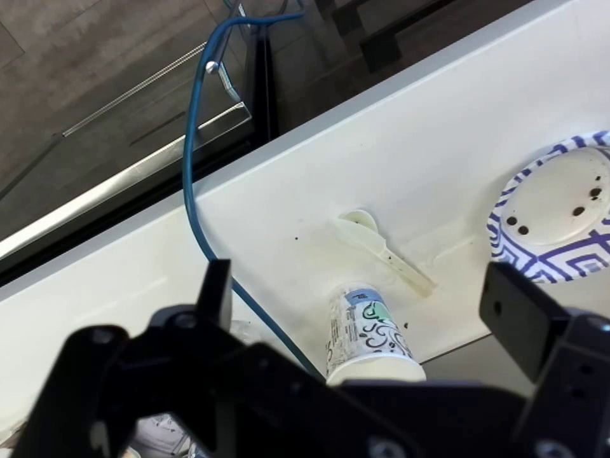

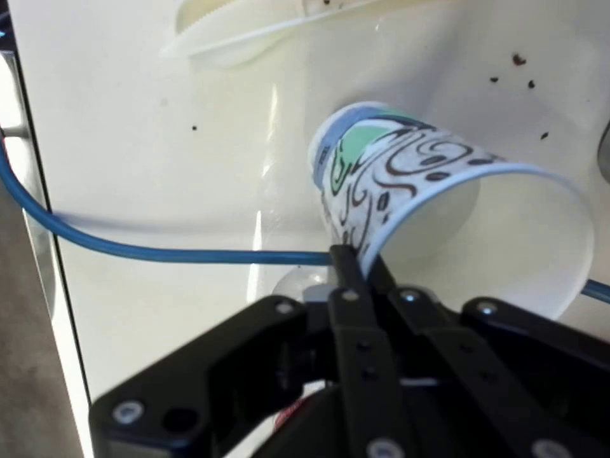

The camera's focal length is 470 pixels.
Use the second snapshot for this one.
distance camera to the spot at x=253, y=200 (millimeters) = 285
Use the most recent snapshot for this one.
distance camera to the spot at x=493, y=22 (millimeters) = 242
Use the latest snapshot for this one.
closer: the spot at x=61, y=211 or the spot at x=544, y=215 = spot at x=544, y=215
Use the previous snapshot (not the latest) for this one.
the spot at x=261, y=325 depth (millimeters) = 509
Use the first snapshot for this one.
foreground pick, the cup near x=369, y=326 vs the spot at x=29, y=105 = cup near x=369, y=326
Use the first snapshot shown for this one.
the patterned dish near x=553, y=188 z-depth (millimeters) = 443
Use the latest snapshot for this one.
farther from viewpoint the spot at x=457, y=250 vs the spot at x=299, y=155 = spot at x=299, y=155
